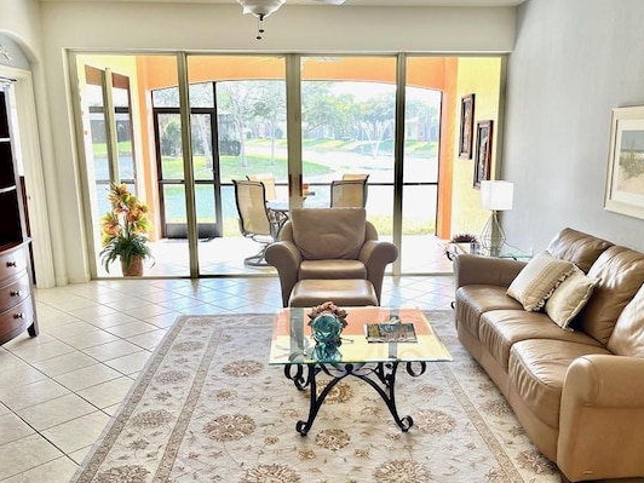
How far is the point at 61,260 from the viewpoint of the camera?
19.3 ft

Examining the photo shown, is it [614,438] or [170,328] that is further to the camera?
[170,328]

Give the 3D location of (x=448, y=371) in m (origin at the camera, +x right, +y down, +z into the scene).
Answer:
(0.84, 0.86, 3.61)

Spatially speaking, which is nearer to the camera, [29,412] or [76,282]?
[29,412]

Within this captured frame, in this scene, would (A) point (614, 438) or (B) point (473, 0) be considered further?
(B) point (473, 0)

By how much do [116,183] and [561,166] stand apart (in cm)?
473

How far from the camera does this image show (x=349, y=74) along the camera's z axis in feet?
19.2

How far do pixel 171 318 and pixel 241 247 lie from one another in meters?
1.92

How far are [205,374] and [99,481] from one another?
1.15 metres

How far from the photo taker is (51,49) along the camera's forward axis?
5524mm

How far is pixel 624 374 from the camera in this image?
2.18 m

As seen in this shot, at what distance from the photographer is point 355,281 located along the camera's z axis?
429cm

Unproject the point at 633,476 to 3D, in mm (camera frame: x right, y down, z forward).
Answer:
(1354, 1020, 2318)

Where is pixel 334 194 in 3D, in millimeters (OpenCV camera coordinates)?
(142, -513, 6058)

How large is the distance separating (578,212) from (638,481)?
2.28 meters

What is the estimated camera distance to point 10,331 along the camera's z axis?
4006mm

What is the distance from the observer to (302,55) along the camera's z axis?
18.7ft

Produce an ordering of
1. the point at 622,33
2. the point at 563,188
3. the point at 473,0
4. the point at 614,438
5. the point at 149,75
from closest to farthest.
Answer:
1. the point at 614,438
2. the point at 622,33
3. the point at 563,188
4. the point at 473,0
5. the point at 149,75

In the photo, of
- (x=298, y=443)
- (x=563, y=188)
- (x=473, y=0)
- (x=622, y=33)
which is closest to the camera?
(x=298, y=443)

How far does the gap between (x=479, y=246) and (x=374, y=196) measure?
62.3 inches

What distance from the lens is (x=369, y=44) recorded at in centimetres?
559

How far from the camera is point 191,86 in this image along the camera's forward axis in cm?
580

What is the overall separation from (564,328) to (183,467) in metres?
2.18
